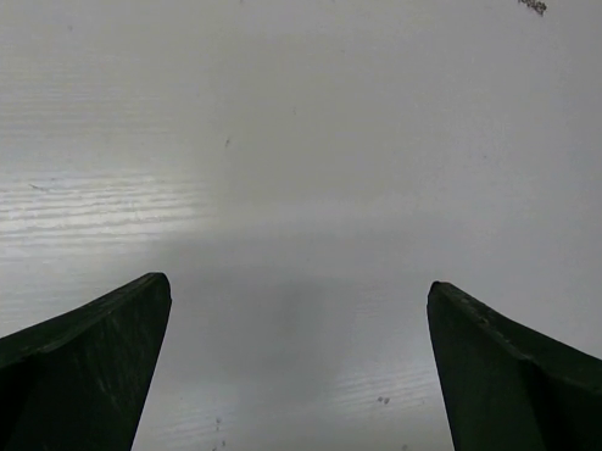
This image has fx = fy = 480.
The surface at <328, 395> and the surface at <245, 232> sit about 0.127 meters from each other.
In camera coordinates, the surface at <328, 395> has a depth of 0.329 meters.
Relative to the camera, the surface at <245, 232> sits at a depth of 0.316 meters.
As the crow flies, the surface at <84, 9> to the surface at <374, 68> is 0.192 meters.
